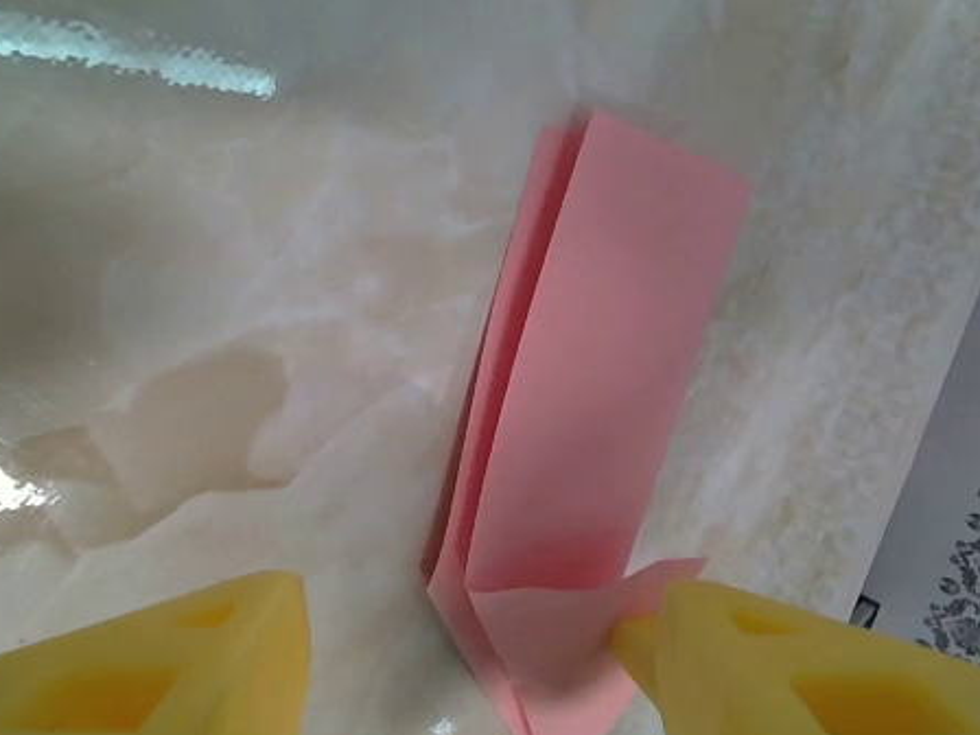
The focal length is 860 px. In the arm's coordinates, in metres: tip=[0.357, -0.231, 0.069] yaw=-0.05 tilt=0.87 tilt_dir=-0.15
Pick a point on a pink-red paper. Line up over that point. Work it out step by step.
Pink-red paper: at (626, 228)
Where the gripper would land: (204, 419)
Error right in the image ≈ 0.104 m
Error up in the image ≈ -0.007 m, ignoring height (the point only appears above the landing spot because of the viewpoint)
Image right, in the arm's axes = (cos(yaw), sin(yaw)) = (cos(-0.05), sin(-0.05)) = (0.999, -0.050)
Image up, in the arm's axes = (-sin(yaw), cos(yaw)) = (0.050, 0.999)
Move = error right × image right + error up × image up = 0.104 × (0.999, -0.050) + (-0.007) × (0.050, 0.999) = (0.104, -0.012) m
New position = tip + move = (0.357, -0.231) + (0.104, -0.012) = (0.461, -0.243) m
Length of the move = √(0.104² + (-0.012)²) = 0.105 m
Lined up to begin with (within 0.02 m)? 0.105 ≥ 0.02, so no
